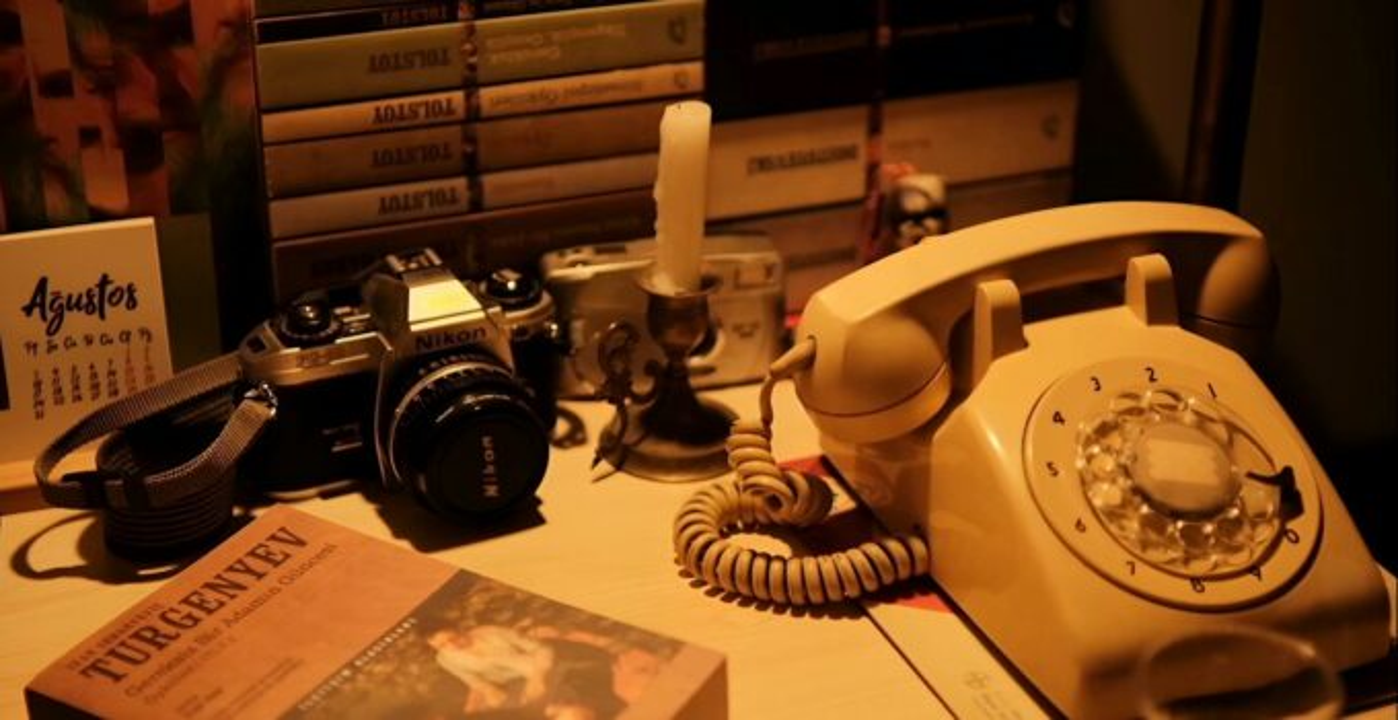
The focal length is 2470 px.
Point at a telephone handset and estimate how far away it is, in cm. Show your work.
Pixel: (1035, 256)
Endpoints: (796, 379), (1261, 235)
Size in pixels = sqrt((1261 - 796)^2 + (379 - 235)^2) = 487 px
True size ≈ 19.5 cm
Depth = focal length * true size / size in pixels = 2470 * 19.5 / 487 = 98.9 cm
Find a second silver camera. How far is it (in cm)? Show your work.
Pixel: (621, 299)
Endpoints: (558, 309), (784, 309)
Size in pixels = 784 - 558 = 226 px
True size ≈ 10.5 cm
Depth = focal length * true size / size in pixels = 2470 * 10.5 / 226 = 114.8 cm
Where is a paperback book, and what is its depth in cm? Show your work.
Pixel: (484, 101)
Endpoints: (262, 130), (702, 77)
Size in pixels = sqrt((702 - 262)^2 + (130 - 77)^2) = 443 px
True size ≈ 20.1 cm
Depth = focal length * true size / size in pixels = 2470 * 20.1 / 443 = 112.1 cm
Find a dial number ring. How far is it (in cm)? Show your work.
Pixel: (1168, 486)
Endpoints: (1035, 406), (1302, 564)
Size in pixels = sqrt((1302 - 1035)^2 + (564 - 406)^2) = 310 px
True size ≈ 11.9 cm
Depth = focal length * true size / size in pixels = 2470 * 11.9 / 310 = 94.8 cm
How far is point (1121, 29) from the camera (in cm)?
124.1
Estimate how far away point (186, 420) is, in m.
1.048
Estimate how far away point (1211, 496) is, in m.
0.936
